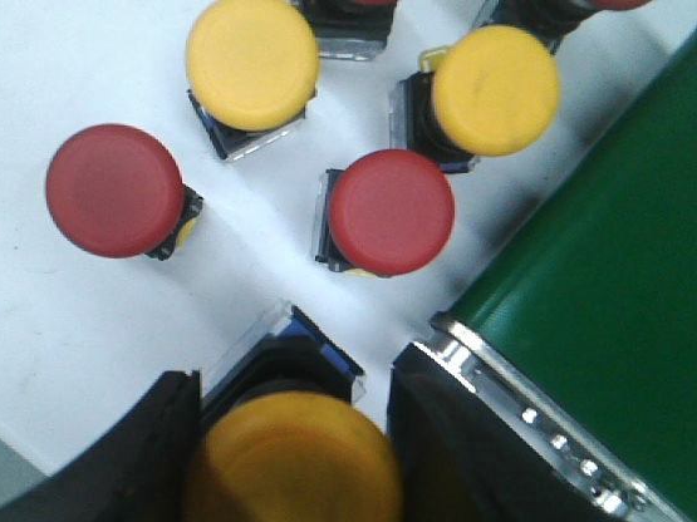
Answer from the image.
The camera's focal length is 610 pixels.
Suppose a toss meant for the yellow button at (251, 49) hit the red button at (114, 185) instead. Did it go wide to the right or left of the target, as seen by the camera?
left

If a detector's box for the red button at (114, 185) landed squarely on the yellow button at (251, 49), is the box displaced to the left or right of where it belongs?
right

